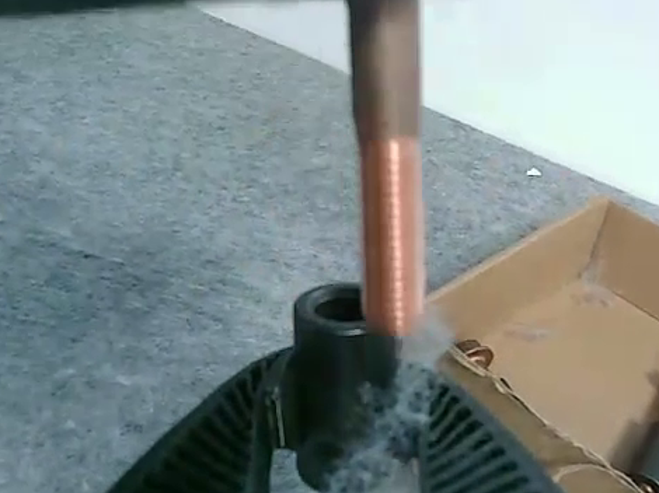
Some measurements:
- If you measured straight from pixel (209, 451) to pixel (368, 397) with a ruler, what would you get? No need to be exact. Tell me briefly.
- It comes to 27 millimeters.
- Depth of the black sleeve at (334, 388) from the viewer? No need to be exact. Tell me briefly.
- Depth: 108 millimeters.
- Depth estimate for the copper bolt at (389, 161), please. No need to be exact. Tell me briefly.
- About 96 millimeters from the camera.
- How far is pixel (467, 440) from where the picture was taken? No need to be exact. Tell me briefly.
- 98 millimeters.
- Distance of the black sleeve at (334, 388) relative to the copper bolt at (389, 161)? No need to be exact. Tell me briefly.
- I'd say 40 millimeters.
- Give an estimate of the distance between pixel (487, 3) and pixel (407, 251). No need to be exact. Tell me briefly.
- Close to 407 millimeters.
